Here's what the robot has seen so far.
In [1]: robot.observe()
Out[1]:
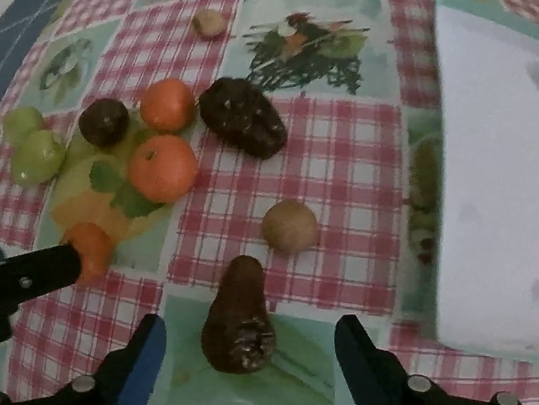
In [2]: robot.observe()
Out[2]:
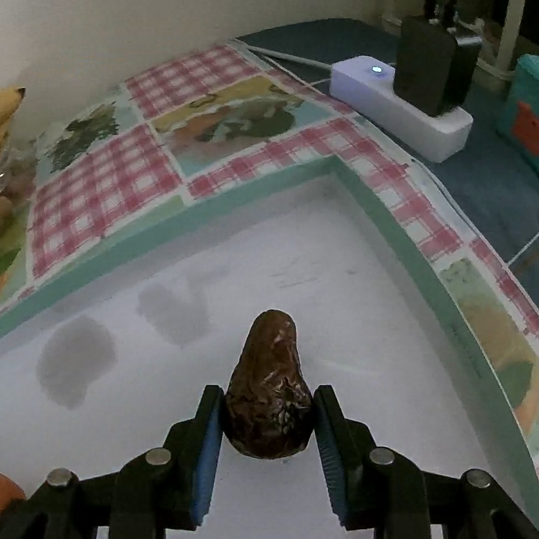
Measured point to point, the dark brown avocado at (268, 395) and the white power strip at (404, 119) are 206 mm apart.
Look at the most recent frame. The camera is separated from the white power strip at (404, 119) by 189 mm.
